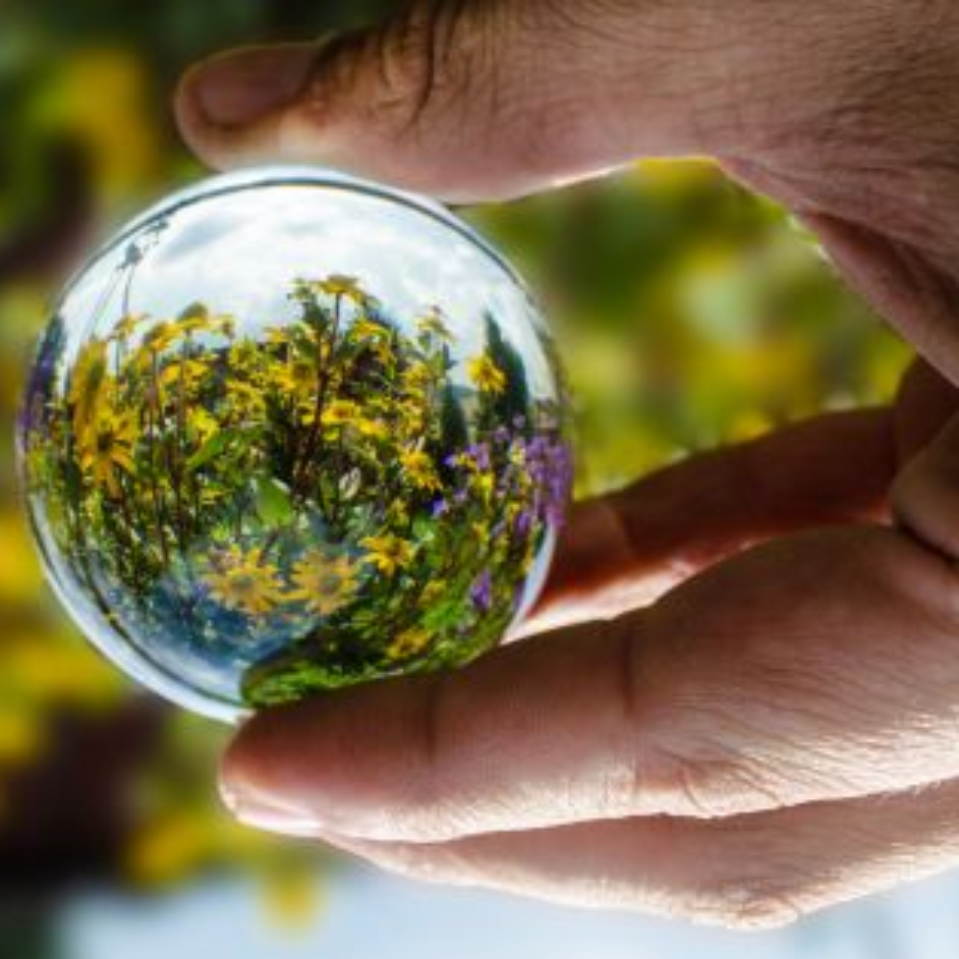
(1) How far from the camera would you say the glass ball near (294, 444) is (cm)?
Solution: 32.8 centimeters.
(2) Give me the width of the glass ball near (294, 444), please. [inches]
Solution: It measures about 2.2 inches.
